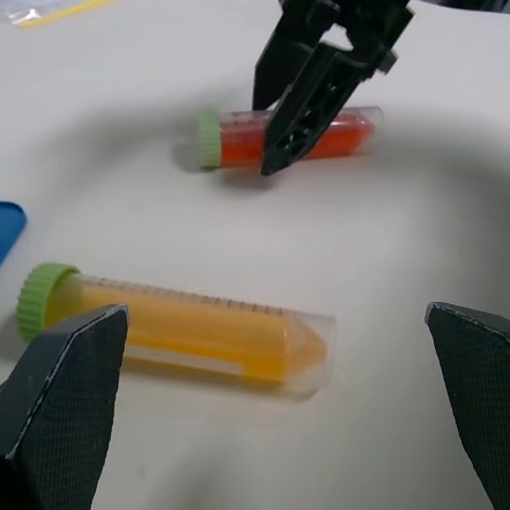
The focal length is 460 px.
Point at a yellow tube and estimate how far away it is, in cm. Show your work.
Location: (177, 331)
Endpoints: (19, 300), (330, 362)
Size in the image = √((330 − 19)² + (362 − 300)²) = 317 px
Physical size ≈ 12.1 cm
Depth = focal length × physical size ÷ size in the image = 460 × 12.1 ÷ 317 = 17.6 cm
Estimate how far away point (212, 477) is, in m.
0.15
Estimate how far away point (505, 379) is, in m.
0.07
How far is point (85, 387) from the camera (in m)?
0.08
